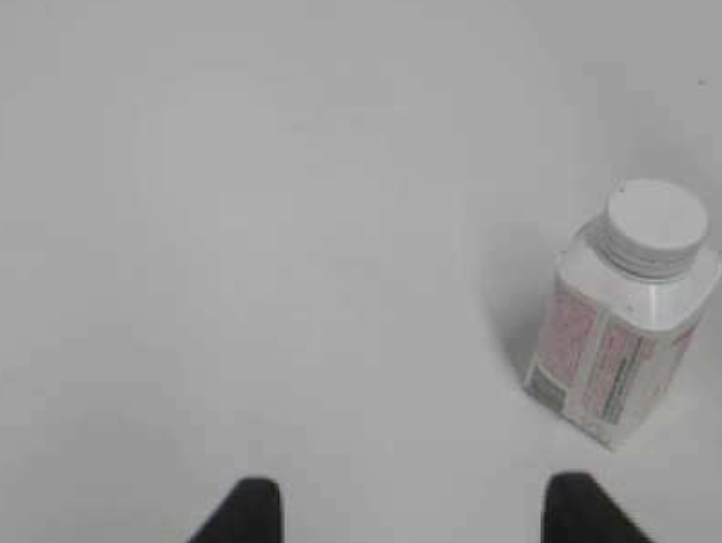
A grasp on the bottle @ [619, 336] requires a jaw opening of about six centimetres.
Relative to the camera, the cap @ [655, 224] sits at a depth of thirty-two centimetres.
